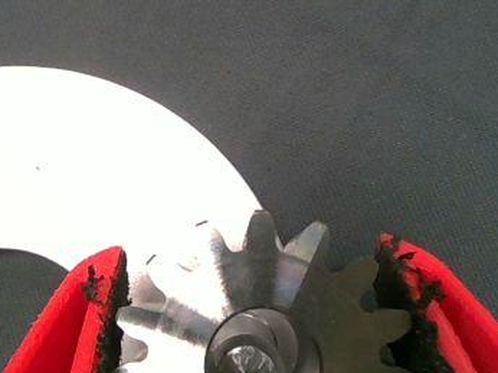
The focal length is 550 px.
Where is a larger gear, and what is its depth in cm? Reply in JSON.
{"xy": [265, 372], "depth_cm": 7.4}
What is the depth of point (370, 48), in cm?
14.9
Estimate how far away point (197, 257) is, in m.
0.083
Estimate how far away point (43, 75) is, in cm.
13.9
